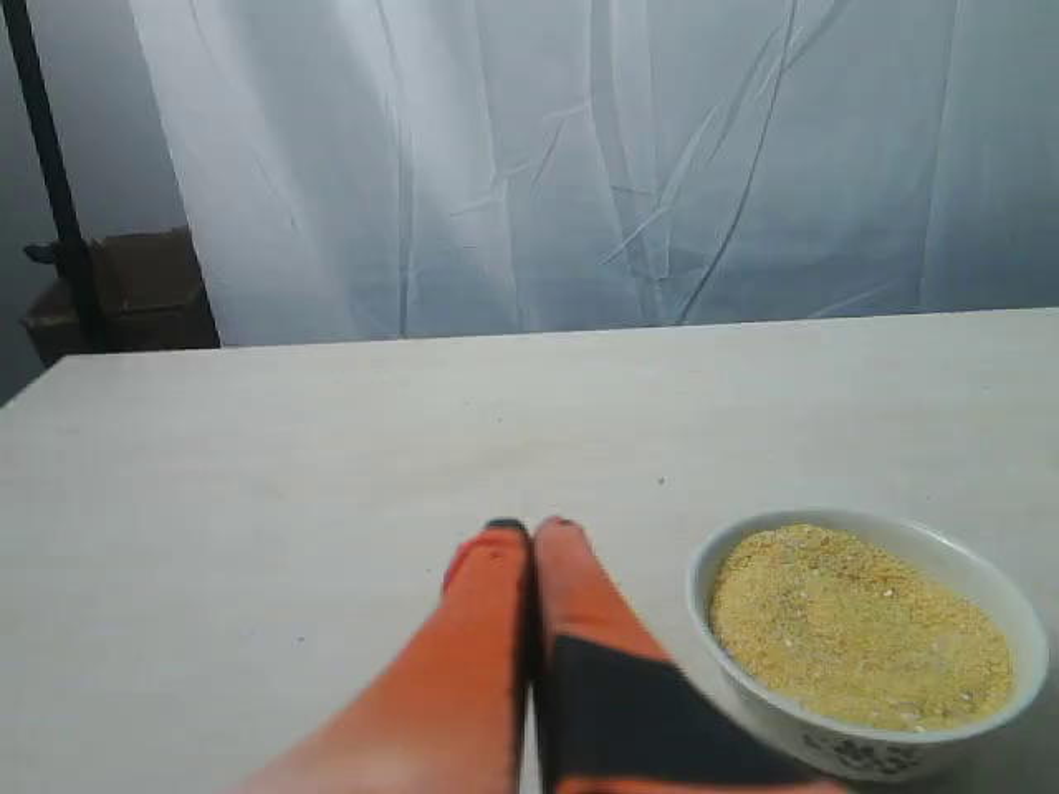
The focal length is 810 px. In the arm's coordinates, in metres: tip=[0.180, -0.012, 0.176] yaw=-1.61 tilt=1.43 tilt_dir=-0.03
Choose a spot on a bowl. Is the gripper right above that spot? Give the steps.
Bowl: pixel (869, 642)
Spot straight below the gripper: below the image
Offset right in the image ≈ 0.119 m
Offset up in the image ≈ 0.130 m
Image right, in the arm's axes = (cos(yaw), sin(yaw)) = (cos(-1.61), sin(-1.61)) = (-0.039, -0.999)
Image up, in the arm's axes = (-sin(yaw), cos(yaw)) = (0.999, -0.039)
Move = offset right · image right + offset up · image up = 0.119 · (-0.039, -0.999) + 0.130 · (0.999, -0.039) = (0.125, -0.124) m
New position = tip + move = (0.180, -0.012) + (0.125, -0.124) = (0.305, -0.136) m
Length of the move = √(0.125² + (-0.124)²) = 0.176 m
Lined up (within 0.02 m)? 0.176 ≥ 0.02, so no
